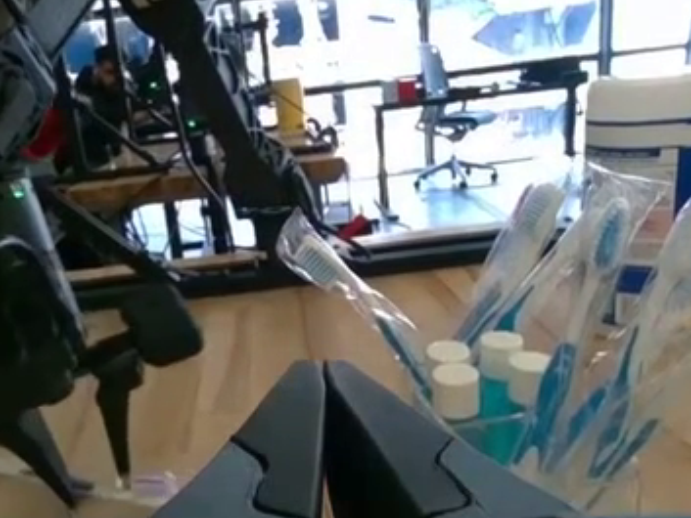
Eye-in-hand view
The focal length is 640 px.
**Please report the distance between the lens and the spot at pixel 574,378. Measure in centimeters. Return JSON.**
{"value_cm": 28.4}

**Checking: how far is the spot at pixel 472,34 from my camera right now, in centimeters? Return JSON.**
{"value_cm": 451.8}

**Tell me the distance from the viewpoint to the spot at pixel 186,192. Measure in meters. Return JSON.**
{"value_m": 1.714}

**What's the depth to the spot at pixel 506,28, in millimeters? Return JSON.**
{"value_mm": 4503}

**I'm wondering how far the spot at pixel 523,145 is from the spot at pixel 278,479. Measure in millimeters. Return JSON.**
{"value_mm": 4584}

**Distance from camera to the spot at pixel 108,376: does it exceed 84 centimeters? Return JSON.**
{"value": false}

